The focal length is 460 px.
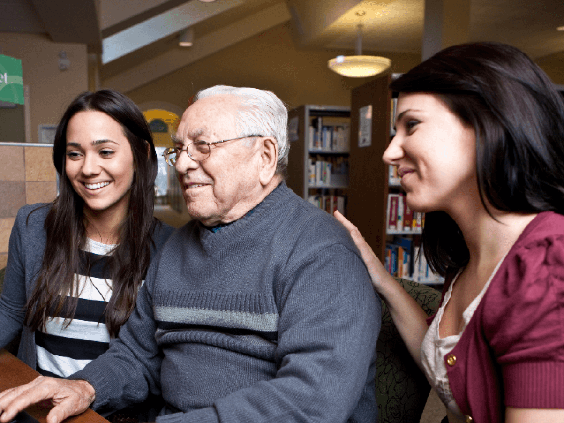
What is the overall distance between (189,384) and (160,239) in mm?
533

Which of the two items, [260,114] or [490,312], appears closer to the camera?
[490,312]

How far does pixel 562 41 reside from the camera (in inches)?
326

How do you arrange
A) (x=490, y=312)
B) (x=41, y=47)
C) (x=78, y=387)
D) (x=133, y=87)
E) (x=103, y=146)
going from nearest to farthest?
(x=490, y=312) → (x=78, y=387) → (x=103, y=146) → (x=41, y=47) → (x=133, y=87)

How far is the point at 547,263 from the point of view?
27.0 inches

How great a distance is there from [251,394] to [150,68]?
822 centimetres

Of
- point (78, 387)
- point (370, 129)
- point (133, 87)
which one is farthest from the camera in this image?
point (133, 87)

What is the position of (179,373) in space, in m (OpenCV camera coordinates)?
(-0.24, 0.37, 1.05)

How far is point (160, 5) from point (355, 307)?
5.11 meters

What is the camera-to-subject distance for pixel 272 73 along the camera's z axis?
904 cm

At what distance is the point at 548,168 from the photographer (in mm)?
765

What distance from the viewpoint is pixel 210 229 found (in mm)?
1115

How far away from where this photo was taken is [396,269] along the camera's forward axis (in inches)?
148

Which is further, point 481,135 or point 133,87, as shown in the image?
point 133,87

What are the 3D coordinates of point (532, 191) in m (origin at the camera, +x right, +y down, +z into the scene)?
(0.40, -0.03, 0.78)

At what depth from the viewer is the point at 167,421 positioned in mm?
852

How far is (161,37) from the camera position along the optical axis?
21.8 ft

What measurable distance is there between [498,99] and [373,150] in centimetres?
298

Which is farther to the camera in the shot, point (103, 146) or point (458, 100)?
point (103, 146)

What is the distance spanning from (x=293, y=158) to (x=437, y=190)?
3955 mm

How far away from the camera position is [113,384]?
1093mm

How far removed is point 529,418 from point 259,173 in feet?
2.23

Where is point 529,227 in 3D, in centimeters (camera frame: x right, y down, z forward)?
(39, 3, 77)
